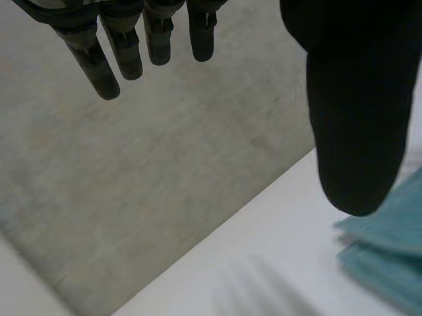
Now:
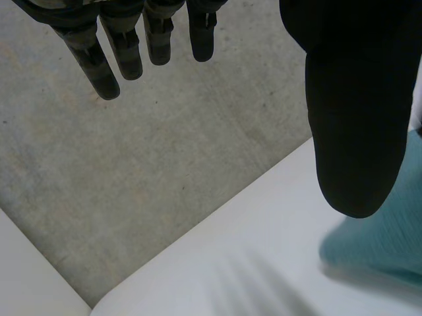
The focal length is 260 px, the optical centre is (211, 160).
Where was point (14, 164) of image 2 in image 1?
[9, 180]
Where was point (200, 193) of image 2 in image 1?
[205, 206]
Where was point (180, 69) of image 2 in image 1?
[181, 78]
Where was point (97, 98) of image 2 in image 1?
[95, 110]
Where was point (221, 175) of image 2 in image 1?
[227, 186]
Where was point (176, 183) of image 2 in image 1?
[179, 196]
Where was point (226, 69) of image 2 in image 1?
[228, 76]
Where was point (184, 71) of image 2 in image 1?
[185, 79]
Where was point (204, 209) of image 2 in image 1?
[210, 222]
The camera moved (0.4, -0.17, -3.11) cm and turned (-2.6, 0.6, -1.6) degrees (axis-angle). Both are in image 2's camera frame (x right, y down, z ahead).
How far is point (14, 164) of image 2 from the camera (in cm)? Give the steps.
Match in image 1: (9, 180)
Lens distortion: small
With the camera's turn undone = (9, 180) rotated by (2.6, -0.6, 1.6) degrees = (5, 163)
Disparity in x = 5 - 14 = -9 px, too small to triangulate
Depth by eye ~ 59.2 cm
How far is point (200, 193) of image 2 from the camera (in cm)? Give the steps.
Match in image 1: (205, 206)
Lens distortion: small
With the camera's turn undone = (205, 206) rotated by (2.6, -0.6, 1.6) degrees = (201, 194)
Disparity in x = 201 - 200 = 1 px, too small to triangulate
Depth by eye ~ 68.5 cm
